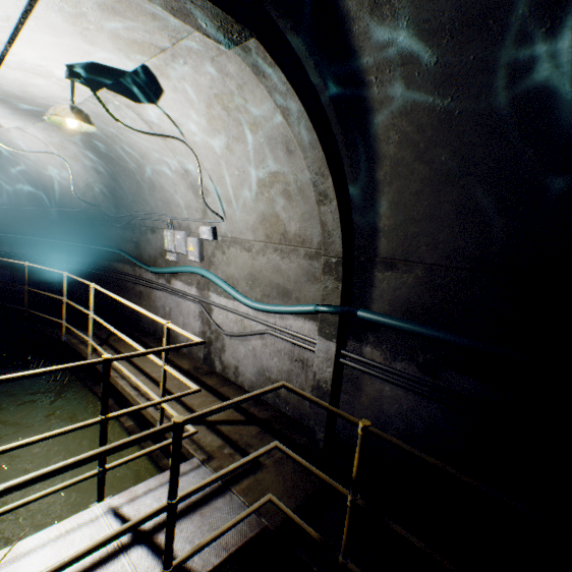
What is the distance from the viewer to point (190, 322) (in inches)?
234

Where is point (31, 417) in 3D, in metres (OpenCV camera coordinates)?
(-4.13, 2.13, 5.26)

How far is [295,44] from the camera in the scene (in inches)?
91.4

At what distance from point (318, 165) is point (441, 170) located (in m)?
1.03

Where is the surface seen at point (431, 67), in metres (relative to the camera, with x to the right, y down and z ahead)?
(0.93, -1.40, 2.08)

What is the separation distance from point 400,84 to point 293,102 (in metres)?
0.80

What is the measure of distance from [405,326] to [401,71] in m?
2.07

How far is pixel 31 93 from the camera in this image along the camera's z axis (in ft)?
12.8

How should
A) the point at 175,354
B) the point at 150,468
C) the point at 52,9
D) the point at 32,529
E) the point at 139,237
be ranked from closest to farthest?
the point at 52,9, the point at 32,529, the point at 150,468, the point at 175,354, the point at 139,237

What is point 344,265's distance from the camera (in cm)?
341

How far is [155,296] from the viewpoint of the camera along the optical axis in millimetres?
6764

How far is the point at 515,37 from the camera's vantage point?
69.0 inches

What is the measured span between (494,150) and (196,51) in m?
2.48

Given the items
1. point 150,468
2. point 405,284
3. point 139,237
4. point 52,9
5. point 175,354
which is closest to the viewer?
point 52,9

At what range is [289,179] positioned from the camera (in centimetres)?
363

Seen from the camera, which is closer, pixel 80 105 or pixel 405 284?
pixel 405 284

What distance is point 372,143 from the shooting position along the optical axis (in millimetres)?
2751

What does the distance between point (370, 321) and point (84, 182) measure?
6897 millimetres

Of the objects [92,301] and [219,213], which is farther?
[92,301]

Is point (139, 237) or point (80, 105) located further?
point (139, 237)

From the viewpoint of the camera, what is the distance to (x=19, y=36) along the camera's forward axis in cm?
263

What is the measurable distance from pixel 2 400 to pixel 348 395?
5.98m

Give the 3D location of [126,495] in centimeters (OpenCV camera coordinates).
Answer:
(-138, 181, 284)
